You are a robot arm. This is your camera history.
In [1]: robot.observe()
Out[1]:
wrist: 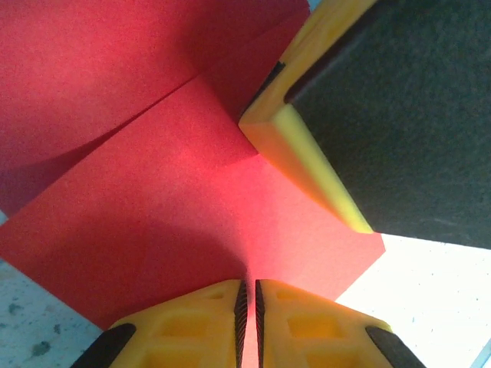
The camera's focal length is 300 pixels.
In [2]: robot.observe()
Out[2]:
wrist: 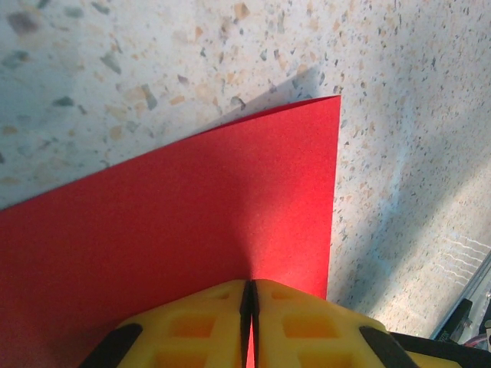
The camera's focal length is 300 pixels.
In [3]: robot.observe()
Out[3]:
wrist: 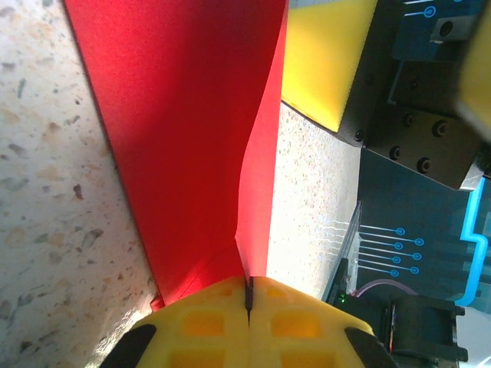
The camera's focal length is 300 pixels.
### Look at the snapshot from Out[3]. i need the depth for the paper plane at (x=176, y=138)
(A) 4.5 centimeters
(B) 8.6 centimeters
(B) 8.6 centimeters

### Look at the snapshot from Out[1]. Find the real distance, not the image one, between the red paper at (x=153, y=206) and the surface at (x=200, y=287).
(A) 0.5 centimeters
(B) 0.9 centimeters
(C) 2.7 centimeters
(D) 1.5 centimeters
(C) 2.7 centimeters

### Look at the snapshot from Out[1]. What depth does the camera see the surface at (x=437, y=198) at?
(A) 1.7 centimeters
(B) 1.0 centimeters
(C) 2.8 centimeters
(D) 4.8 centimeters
(D) 4.8 centimeters

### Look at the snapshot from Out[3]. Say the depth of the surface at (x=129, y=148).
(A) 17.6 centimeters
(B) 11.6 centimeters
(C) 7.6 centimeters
(C) 7.6 centimeters

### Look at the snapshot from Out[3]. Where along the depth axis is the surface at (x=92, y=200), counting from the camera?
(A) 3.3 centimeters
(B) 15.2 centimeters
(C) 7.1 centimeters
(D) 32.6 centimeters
(C) 7.1 centimeters

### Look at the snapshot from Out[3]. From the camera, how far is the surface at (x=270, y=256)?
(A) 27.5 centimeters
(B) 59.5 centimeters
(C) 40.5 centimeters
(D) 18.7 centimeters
(D) 18.7 centimeters

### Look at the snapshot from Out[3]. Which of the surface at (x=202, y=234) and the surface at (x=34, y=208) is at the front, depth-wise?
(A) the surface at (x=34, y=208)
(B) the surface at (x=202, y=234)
(A) the surface at (x=34, y=208)

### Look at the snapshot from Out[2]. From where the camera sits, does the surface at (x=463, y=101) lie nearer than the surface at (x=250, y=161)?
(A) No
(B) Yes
(A) No

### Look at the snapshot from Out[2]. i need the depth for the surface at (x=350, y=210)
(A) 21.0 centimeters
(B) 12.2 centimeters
(B) 12.2 centimeters

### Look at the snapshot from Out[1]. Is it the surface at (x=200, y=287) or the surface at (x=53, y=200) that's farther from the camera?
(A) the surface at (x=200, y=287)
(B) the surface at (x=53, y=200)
(A) the surface at (x=200, y=287)

